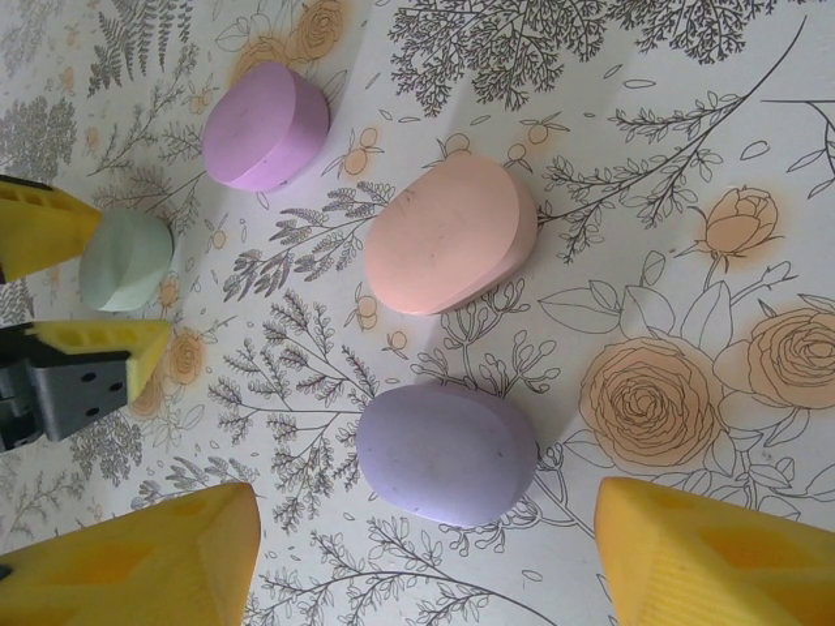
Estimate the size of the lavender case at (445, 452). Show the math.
Real size ≈ 6.0 cm
Edges: (357, 427), (533, 478)
Size in pixels = √((533 − 357)² + (478 − 427)²) = 183 px
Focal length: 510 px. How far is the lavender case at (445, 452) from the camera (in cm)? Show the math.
Distance from the camera = focal length × real size ÷ size in pixels = 510 × 6.0 ÷ 183 = 16.7 cm
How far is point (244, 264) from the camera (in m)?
0.244
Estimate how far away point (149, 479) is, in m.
0.278
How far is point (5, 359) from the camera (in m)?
0.197
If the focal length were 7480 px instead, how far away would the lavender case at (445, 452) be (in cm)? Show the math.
Distance from the camera = focal length × real size ÷ size in pixels = 7480 × 6.0 ÷ 183 = 245.2 cm
